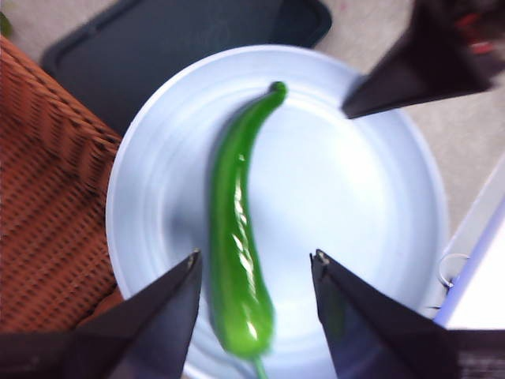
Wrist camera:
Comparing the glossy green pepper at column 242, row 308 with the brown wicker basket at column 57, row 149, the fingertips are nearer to the glossy green pepper.
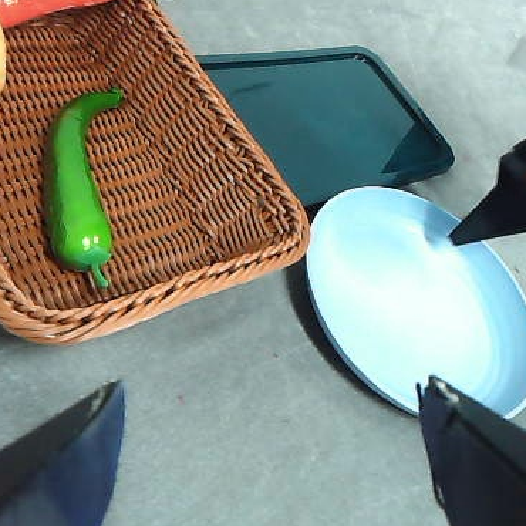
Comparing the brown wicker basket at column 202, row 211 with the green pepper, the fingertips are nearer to the green pepper.
